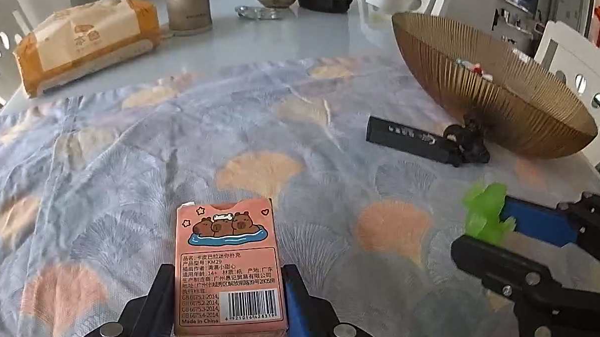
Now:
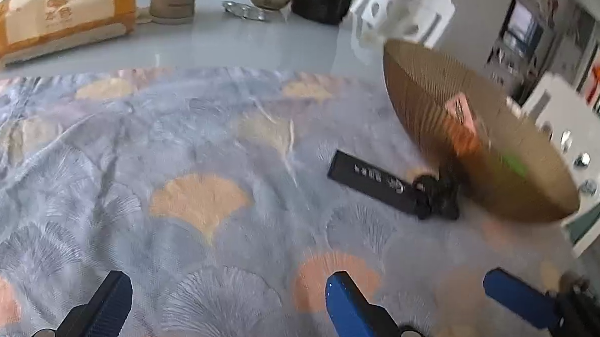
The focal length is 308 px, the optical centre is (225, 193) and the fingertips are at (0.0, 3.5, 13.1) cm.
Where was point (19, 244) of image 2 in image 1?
[96, 234]
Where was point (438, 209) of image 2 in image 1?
[470, 154]
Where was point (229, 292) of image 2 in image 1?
[302, 243]
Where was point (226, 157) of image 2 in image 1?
[274, 136]
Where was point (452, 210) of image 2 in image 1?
[483, 154]
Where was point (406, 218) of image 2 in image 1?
[443, 166]
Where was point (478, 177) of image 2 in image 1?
[500, 122]
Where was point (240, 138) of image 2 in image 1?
[283, 119]
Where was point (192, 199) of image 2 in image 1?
[253, 173]
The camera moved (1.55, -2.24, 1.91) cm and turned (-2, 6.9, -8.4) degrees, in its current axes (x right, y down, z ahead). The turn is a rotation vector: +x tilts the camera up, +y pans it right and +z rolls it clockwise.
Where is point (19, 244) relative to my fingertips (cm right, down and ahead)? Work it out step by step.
In image 1: (96, 234)
Lens distortion: too large to triangulate
Depth by eye ≈ 13.9 cm
Right of the camera ≈ -11.3 cm
Down from the camera ≈ 2.8 cm
From the fingertips = (right, down, depth) − fingertips = (-11.3, 2.8, 13.9) − (0.0, 3.5, 13.1) = (-11.3, -0.7, 0.8) cm
Would the fingertips close on that exact spot? no
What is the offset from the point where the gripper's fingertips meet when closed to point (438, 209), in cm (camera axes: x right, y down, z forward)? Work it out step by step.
In image 1: (470, 154)
Lens distortion: too large to triangulate
Depth by eye ≈ 18.5 cm
Right of the camera ≈ 15.5 cm
Down from the camera ≈ 1.1 cm
From the fingertips = (right, down, depth) − fingertips = (15.5, 1.1, 18.5) − (0.0, 3.5, 13.1) = (15.5, -2.4, 5.4) cm
Would the fingertips close on that exact spot? no
